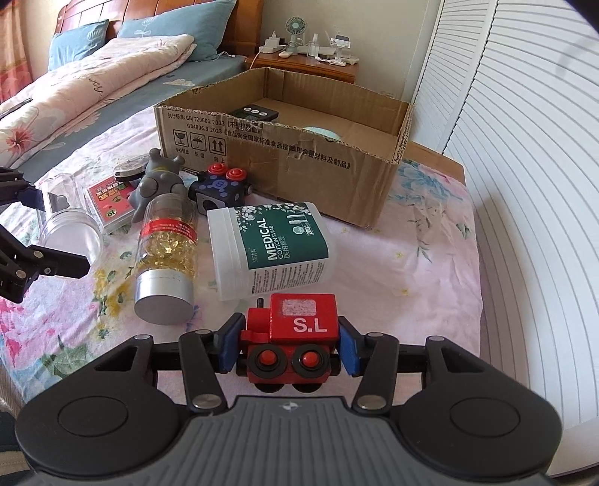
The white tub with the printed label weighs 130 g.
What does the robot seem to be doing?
Picking up a small toy

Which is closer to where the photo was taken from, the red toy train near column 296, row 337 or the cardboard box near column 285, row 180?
the red toy train

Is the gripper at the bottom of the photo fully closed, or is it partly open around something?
Partly open, around an object

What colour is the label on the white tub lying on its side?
Dark green

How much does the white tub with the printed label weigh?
130 g

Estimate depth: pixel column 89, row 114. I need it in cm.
59.1 centimeters

